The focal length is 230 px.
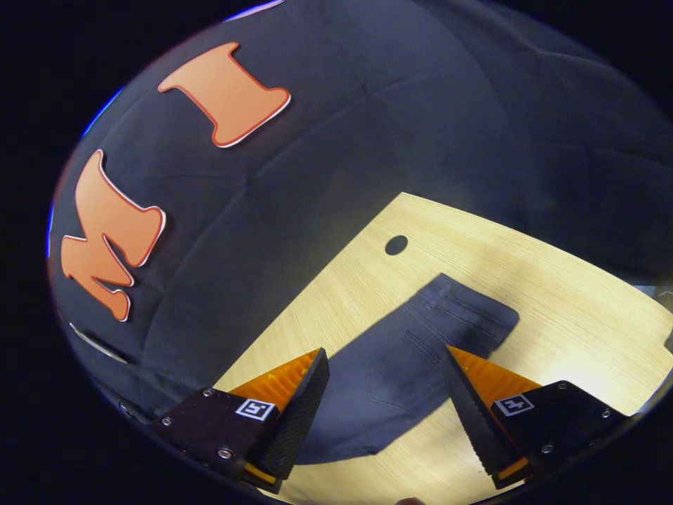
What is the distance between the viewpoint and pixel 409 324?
0.31 m

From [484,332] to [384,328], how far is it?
0.16 meters

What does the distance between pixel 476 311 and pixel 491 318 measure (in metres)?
0.03

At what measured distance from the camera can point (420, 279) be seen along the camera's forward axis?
34.8 cm

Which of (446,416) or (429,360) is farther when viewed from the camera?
(429,360)

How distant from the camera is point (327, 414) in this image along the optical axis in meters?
0.28

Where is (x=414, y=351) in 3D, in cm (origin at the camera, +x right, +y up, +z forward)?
(10.5, -15.8, 27.5)

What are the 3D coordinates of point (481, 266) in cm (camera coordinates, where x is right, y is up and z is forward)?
(21.4, -2.4, 28.4)

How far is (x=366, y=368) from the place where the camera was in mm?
303

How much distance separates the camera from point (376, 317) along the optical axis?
35.7 centimetres

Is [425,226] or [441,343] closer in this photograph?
[441,343]

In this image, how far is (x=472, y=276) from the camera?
286 mm

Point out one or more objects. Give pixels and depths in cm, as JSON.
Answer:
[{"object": "jeans", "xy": [376, 393], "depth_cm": 26.2}]

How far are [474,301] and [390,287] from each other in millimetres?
153

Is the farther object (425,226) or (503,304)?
(425,226)

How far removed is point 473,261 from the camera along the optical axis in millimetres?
300

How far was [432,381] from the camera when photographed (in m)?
0.23

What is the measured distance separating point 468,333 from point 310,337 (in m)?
0.30
